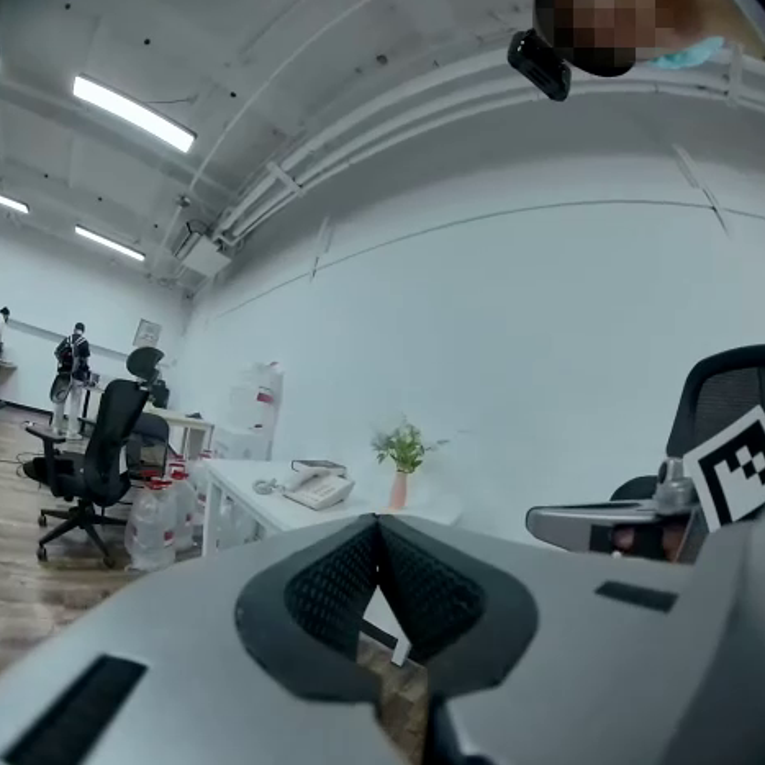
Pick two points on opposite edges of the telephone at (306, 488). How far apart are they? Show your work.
True span ≈ 23.1 cm
Edges: (282, 488), (353, 488)
Span in the image = 353 − 282 = 71 px
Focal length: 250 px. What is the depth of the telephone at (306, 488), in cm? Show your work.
Depth = focal length × true span / span in the image = 250 × 23.1 / 71 = 81.3 cm
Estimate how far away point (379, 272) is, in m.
1.39
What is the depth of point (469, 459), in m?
0.89
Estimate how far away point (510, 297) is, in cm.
90.9
